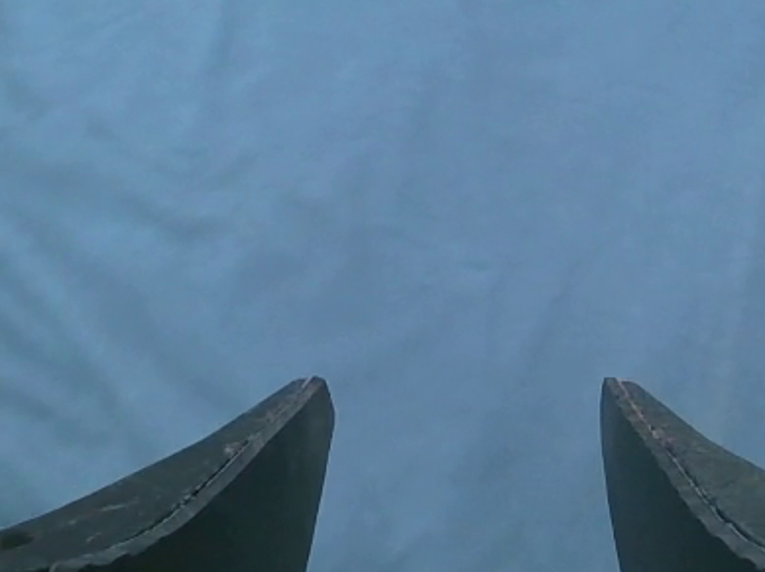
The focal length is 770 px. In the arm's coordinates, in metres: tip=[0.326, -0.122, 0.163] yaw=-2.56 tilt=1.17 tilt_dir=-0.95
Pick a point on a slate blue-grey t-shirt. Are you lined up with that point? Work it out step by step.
Slate blue-grey t-shirt: at (463, 122)
Spot straight below the gripper: (515, 459)
Error right in the picture: about -0.020 m
Error up in the picture: about 0.140 m
Picture right, in the arm's axes = (cos(yaw), sin(yaw)) = (cos(-2.56), sin(-2.56)) = (-0.836, -0.549)
Picture up, in the arm's axes = (-sin(yaw), cos(yaw)) = (0.549, -0.836)
Move = error right * picture right + error up * picture up = -0.020 * (-0.836, -0.549) + 0.140 * (0.549, -0.836) = (0.094, -0.106) m
Goal = tip + move = (0.326, -0.122) + (0.094, -0.106) = (0.420, -0.228) m
Distance to move = sqrt(0.094^2 + (-0.106)^2) = 0.142 m
Lined up (within 0.02 m)? 0.142 >= 0.02, so no
